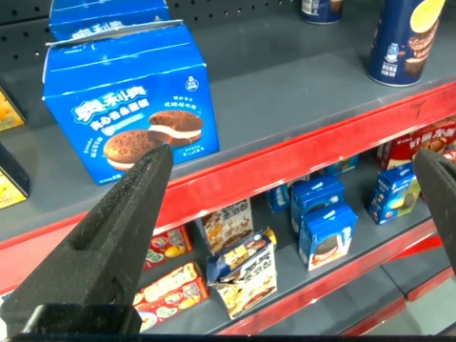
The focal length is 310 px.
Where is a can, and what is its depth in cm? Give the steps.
Pixel: (405, 35)
Opposite edges: (376, 30), (430, 46)
Apparent size = sqrt((430 - 376)^2 + (46 - 30)^2) = 56 px
Real size: about 6.0 cm
Distance = focal length * real size / apparent size = 310 * 6.0 / 56 = 33.2 cm
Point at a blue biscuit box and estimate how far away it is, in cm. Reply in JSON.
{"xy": [396, 188], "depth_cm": 63.6}
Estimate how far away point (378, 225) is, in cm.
70.9
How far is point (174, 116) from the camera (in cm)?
24.4
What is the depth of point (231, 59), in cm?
41.4
